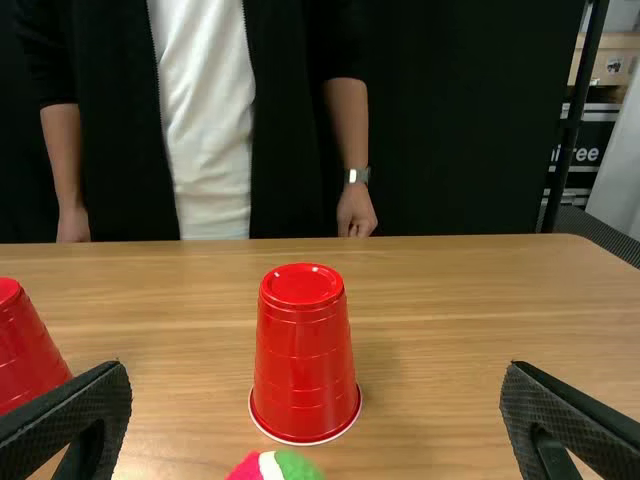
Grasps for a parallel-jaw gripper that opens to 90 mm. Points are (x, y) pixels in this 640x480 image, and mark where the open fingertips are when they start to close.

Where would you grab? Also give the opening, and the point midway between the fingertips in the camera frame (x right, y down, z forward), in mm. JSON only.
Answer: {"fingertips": [[244, 327], [363, 321]], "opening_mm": 87, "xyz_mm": [-7, 61, 285]}

